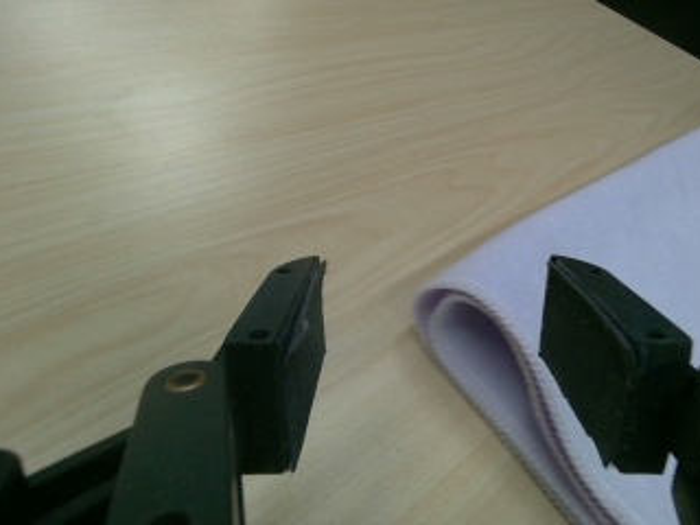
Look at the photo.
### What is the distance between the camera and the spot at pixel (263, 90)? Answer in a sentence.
The spot at pixel (263, 90) has a depth from the camera of 276 mm.

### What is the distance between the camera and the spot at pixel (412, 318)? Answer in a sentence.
The spot at pixel (412, 318) has a depth from the camera of 192 mm.

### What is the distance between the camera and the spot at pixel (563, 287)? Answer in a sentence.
The spot at pixel (563, 287) has a depth from the camera of 90 mm.

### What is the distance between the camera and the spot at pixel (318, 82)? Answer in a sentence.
The spot at pixel (318, 82) has a depth from the camera of 295 mm.

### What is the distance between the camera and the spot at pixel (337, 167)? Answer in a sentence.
The spot at pixel (337, 167) has a depth from the camera of 245 mm.

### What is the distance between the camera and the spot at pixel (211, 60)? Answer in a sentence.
The spot at pixel (211, 60) has a depth from the camera of 287 mm.

